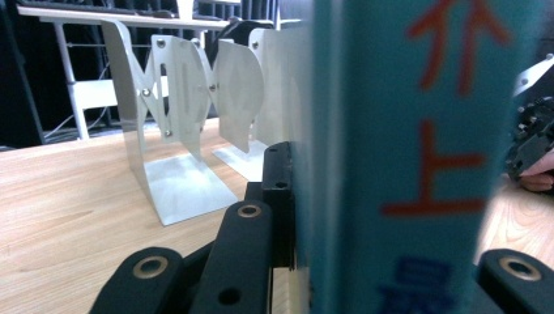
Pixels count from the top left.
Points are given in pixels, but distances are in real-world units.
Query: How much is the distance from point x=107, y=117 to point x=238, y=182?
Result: 182.9 cm
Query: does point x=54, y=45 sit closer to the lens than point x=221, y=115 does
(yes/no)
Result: no
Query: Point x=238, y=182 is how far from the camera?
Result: 35.0 cm
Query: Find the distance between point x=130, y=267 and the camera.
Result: 6.4 cm
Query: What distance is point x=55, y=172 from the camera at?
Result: 33.7 cm
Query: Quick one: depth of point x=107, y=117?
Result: 182.1 cm
